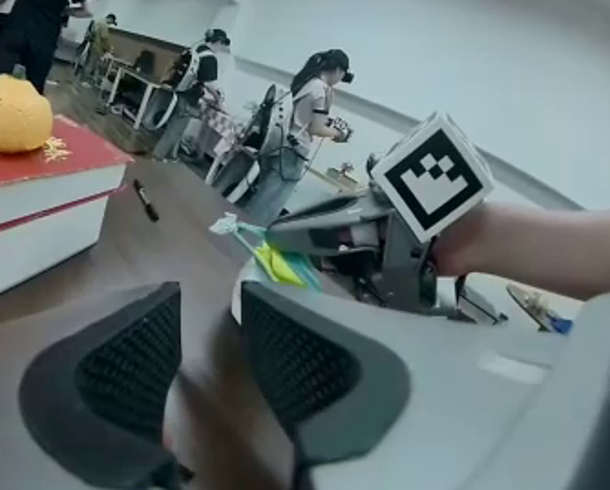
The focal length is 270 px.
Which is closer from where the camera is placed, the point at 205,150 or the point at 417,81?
the point at 417,81

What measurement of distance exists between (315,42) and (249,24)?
0.992m

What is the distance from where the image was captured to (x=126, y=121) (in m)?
3.224

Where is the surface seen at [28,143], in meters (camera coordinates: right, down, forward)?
(-0.267, -0.082, 0.168)

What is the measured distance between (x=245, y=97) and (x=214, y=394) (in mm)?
3359

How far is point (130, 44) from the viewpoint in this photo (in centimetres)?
332.3

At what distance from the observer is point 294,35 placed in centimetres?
250.7

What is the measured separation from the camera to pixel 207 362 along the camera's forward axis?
306 millimetres

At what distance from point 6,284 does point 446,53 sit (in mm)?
3009

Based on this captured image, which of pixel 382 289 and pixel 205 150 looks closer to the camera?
pixel 382 289

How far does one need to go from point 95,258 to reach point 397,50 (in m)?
2.890

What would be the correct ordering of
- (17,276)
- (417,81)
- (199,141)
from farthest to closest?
(199,141) → (417,81) → (17,276)

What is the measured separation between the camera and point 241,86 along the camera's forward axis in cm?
296.1

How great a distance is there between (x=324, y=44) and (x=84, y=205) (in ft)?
9.888

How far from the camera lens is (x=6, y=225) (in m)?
0.155

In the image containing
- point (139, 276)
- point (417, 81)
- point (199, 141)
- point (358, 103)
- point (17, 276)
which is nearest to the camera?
point (17, 276)

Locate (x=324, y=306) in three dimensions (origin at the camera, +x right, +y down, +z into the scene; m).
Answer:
(0.007, 0.021, 0.103)

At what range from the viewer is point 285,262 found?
0.934 ft

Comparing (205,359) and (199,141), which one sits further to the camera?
(199,141)

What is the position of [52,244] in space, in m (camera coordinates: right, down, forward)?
(-0.277, 0.020, 0.233)

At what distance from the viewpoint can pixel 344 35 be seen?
234.5cm

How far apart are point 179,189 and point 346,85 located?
2477 millimetres

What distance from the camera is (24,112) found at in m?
0.148
